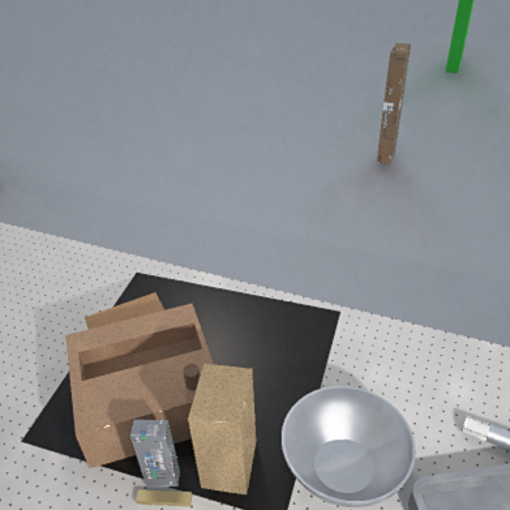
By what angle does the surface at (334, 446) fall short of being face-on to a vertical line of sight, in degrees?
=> 1°
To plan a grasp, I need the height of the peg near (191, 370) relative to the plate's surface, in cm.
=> 2.6cm
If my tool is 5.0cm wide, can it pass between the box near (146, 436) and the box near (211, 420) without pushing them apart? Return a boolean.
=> False
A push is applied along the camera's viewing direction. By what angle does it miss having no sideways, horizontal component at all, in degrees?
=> 50°
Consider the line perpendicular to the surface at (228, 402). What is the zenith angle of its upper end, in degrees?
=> 0°
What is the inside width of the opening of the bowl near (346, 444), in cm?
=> 13.9cm
